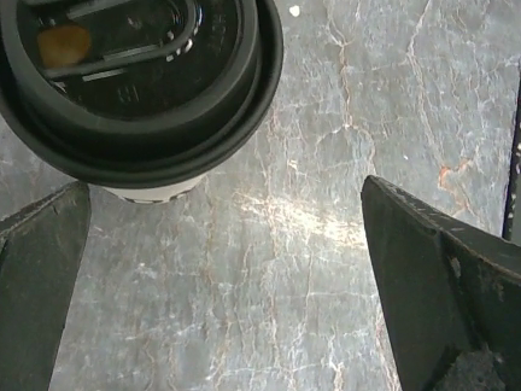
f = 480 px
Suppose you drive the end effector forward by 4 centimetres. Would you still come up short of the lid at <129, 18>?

no

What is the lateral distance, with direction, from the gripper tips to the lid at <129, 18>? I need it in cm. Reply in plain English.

The side-to-side move that centers the gripper on the lid at <129, 18> is 2.7 centimetres left.

